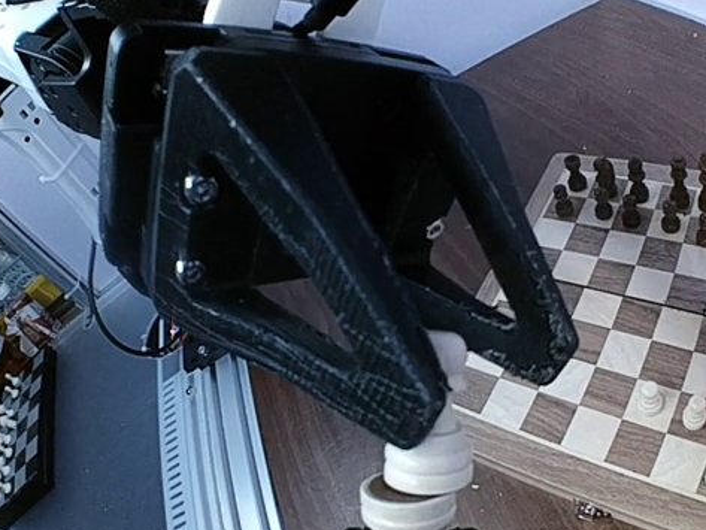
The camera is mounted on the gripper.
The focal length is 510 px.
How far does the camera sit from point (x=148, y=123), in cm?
11.3

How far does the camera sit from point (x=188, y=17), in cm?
15.3

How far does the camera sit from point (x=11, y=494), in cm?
53.7

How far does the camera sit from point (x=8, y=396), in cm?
69.9

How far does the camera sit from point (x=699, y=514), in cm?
21.1

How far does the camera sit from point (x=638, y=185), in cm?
35.7

